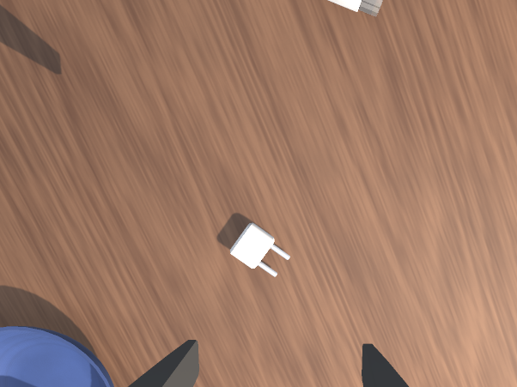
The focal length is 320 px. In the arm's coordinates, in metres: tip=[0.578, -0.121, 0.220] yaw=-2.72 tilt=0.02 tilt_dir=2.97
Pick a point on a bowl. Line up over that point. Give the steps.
Bowl: at (22, 374)
Where the gripper would land: (296, 235)
Error right in the image: about -0.257 m
Error up in the image: about -0.136 m
Image right, in the arm's axes = (cos(yaw), sin(yaw)) = (cos(-2.72), sin(-2.72)) = (-0.912, -0.409)
Image up, in the arm's axes = (-sin(yaw), cos(yaw)) = (0.409, -0.912)
Move = error right * image right + error up * image up = -0.257 * (-0.912, -0.409) + (-0.136) * (0.409, -0.912) = (0.179, 0.229) m
Target = tip + move = (0.578, -0.121) + (0.179, 0.229) = (0.757, 0.108) m
Distance to move = sqrt(0.179^2 + 0.229^2) = 0.291 m
Already lined up (within 0.02 m)? 0.291 >= 0.02, so no
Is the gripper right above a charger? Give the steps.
Charger: at (255, 248)
Where the gripper would land: (296, 235)
Error right in the image: about -0.033 m
Error up in the image: about -0.008 m
Image right, in the arm's axes = (cos(yaw), sin(yaw)) = (cos(-2.72), sin(-2.72)) = (-0.912, -0.409)
Image up, in the arm's axes = (-sin(yaw), cos(yaw)) = (0.409, -0.912)
Move = error right * image right + error up * image up = -0.033 * (-0.912, -0.409) + (-0.008) * (0.409, -0.912) = (0.027, 0.021) m
Target = tip + move = (0.578, -0.121) + (0.027, 0.021) = (0.605, -0.100) m
Distance to move = sqrt(0.027^2 + 0.021^2) = 0.034 m
Lined up (within 0.02 m)? 0.034 >= 0.02, so no
